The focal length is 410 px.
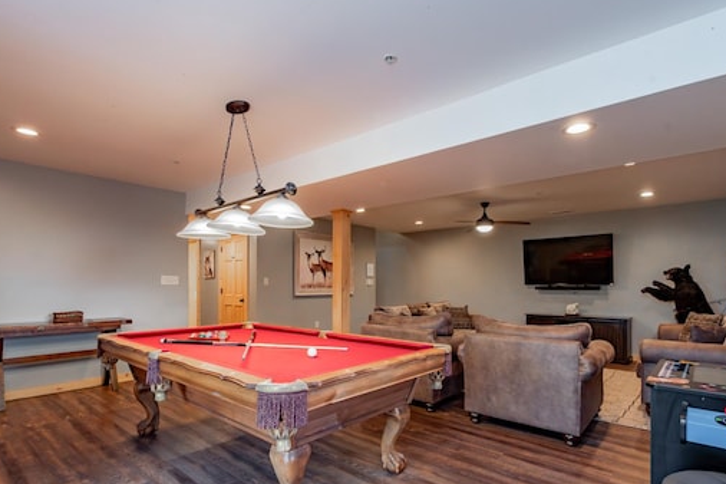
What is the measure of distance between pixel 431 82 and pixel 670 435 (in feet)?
7.49

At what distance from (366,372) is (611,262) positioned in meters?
5.90

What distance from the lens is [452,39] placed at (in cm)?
212

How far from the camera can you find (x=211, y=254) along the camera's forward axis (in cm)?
847

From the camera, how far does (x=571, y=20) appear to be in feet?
6.30

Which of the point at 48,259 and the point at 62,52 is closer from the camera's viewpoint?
the point at 62,52

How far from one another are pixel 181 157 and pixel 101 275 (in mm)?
2017

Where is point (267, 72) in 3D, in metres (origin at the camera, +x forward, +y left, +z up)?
(2.51, 0.55, 0.99)

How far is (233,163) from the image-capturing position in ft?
14.2

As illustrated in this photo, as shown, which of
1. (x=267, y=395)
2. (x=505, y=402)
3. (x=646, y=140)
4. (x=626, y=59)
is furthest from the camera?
(x=505, y=402)

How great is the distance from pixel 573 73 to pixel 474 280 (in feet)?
20.5

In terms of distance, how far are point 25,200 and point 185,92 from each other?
3127 millimetres

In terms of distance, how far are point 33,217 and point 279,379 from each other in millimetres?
4281

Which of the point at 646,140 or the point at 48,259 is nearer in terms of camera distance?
the point at 646,140

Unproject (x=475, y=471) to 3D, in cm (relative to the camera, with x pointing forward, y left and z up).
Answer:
(251, -74, -149)

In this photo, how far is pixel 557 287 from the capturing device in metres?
6.97

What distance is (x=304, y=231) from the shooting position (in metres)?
7.19

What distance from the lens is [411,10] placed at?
1910 millimetres

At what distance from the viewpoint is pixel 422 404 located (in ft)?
12.8

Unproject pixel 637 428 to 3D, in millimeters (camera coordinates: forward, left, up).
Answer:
(3164, -2310, -1567)

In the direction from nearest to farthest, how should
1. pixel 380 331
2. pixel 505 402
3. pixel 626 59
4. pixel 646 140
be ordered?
pixel 626 59 → pixel 646 140 → pixel 505 402 → pixel 380 331

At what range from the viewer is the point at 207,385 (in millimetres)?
2136

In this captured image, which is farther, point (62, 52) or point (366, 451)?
point (366, 451)
